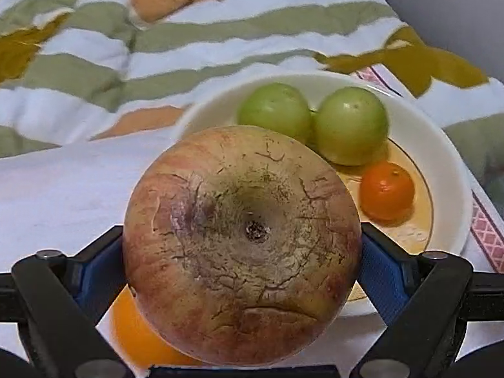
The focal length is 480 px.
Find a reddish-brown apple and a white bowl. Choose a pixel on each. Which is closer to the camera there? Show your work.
Reddish-brown apple: pixel (241, 243), depth: about 11.8 cm
White bowl: pixel (413, 132), depth: about 34.8 cm
Compare the depths: 11.8 < 34.8
Closer: reddish-brown apple
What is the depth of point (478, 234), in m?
0.301
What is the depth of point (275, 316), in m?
0.114
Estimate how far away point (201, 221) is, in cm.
12.0
